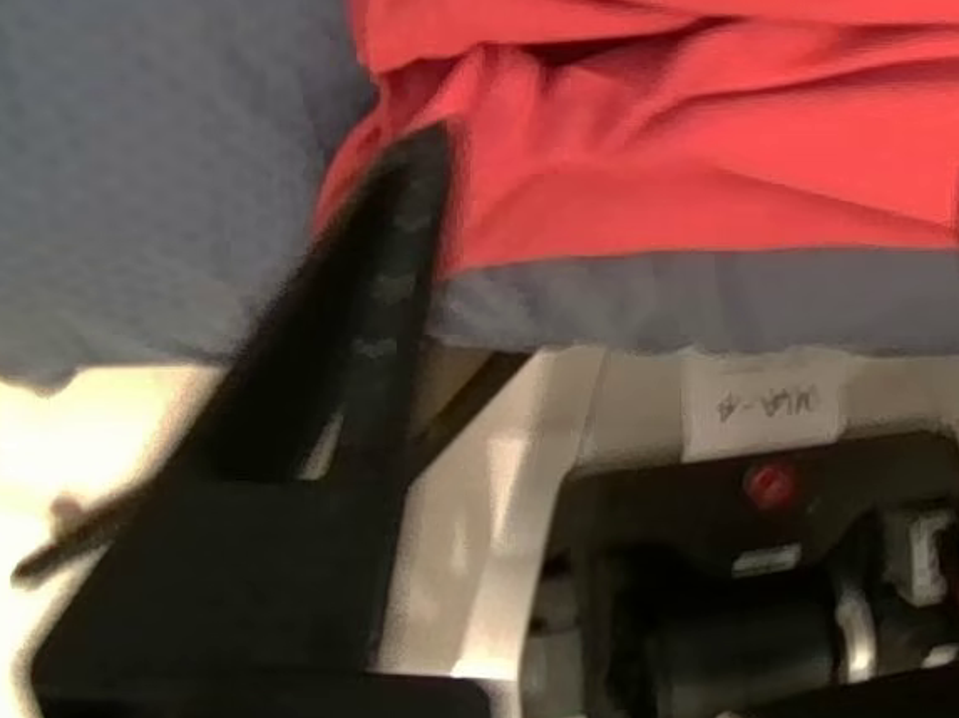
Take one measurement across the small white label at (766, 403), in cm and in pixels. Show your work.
True span ≈ 10.0 cm
Edges: (683, 406), (844, 401)
Apparent span = √((844 − 683)² + (406 − 401)²) = 161 px
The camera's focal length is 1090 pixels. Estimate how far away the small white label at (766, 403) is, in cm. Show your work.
Depth = focal length × true span ÷ apparent span = 1090 × 10.0 ÷ 161 = 67.7 cm
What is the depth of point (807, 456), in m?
0.674
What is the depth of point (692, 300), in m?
0.323
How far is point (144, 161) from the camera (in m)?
0.263
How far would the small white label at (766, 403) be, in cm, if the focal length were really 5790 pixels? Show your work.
Depth = focal length × true span ÷ apparent span = 5790 × 10.0 ÷ 161 = 359.6 cm
